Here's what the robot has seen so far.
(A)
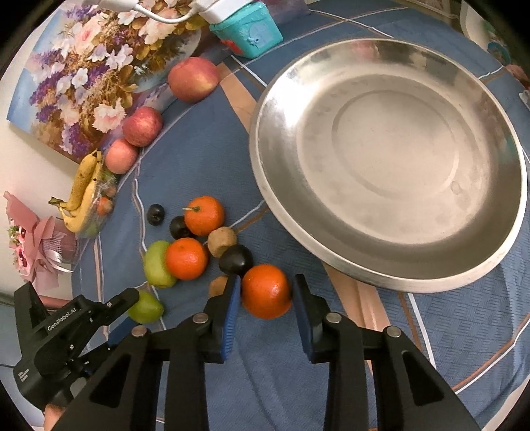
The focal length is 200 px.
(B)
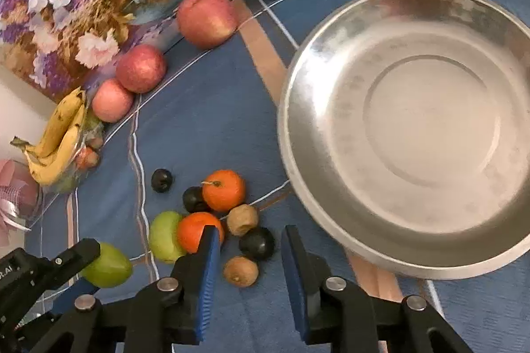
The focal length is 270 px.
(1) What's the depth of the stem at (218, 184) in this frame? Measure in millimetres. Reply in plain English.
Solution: Somewhere near 214 millimeters.
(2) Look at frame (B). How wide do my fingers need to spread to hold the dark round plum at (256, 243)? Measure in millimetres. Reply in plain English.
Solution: Around 27 millimeters, I'd say.
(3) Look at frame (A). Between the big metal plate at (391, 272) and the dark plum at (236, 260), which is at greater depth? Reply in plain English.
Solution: The dark plum.
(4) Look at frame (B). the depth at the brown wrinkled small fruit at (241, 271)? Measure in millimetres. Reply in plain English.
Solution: Depth: 185 millimeters.
